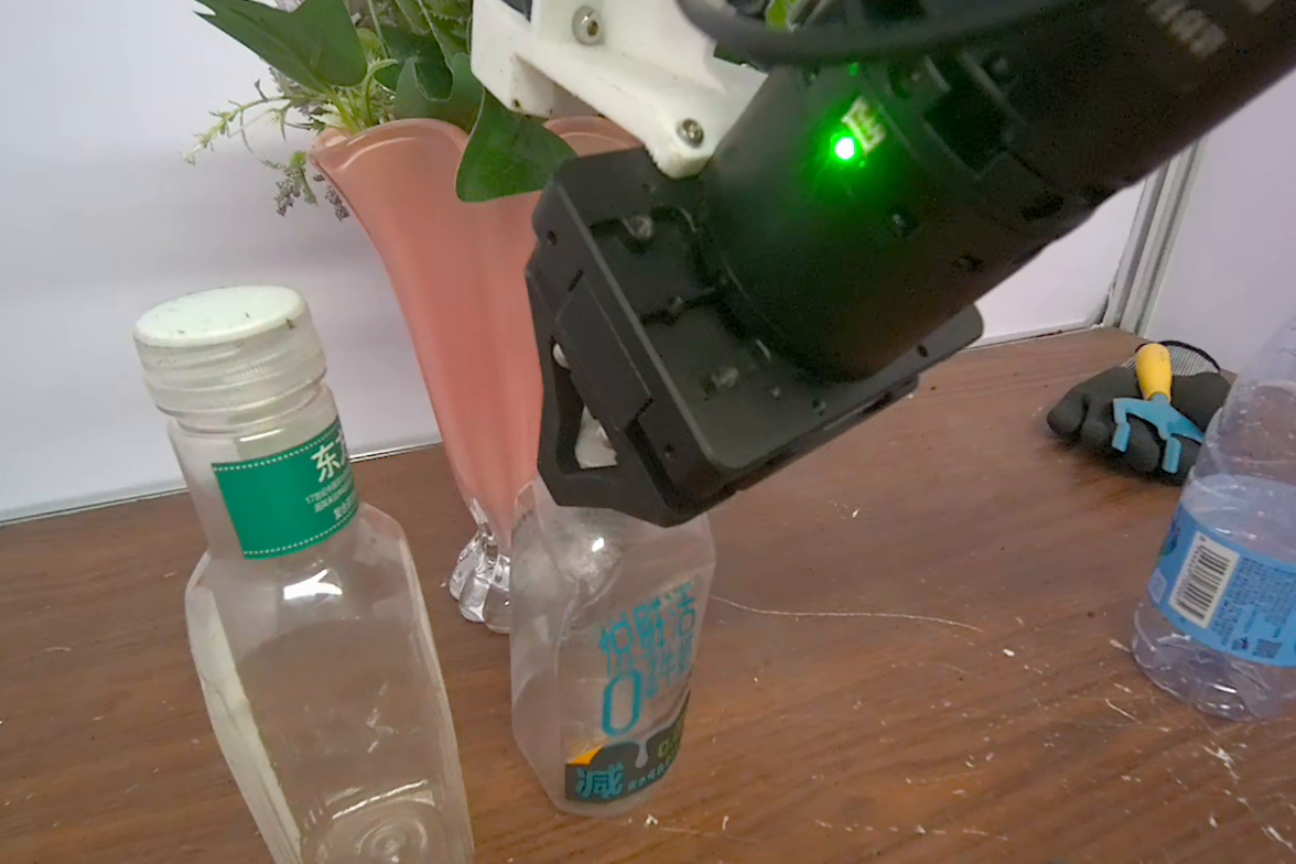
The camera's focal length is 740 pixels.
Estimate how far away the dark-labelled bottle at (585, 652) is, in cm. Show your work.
Physical size ~ 7.3 cm
Edge pixels: (509, 638), (692, 674)
Apparent size = sqrt((692 - 509)**2 + (674 - 638)**2) = 187 px
Distance = focal length * physical size / apparent size = 740 * 7.3 / 187 = 28.9 cm
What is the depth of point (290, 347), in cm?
18.3
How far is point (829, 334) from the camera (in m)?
0.13
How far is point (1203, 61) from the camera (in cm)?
8.4
